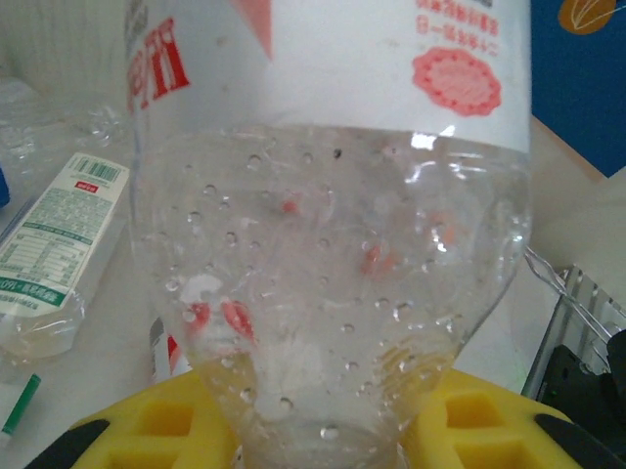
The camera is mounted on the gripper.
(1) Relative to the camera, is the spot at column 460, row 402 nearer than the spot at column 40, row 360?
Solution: yes
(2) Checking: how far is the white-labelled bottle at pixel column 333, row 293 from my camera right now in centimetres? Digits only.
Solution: 5.6
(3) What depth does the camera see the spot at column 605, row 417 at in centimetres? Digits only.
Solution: 33.6
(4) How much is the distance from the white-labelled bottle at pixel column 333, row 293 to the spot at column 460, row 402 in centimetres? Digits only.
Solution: 3.1
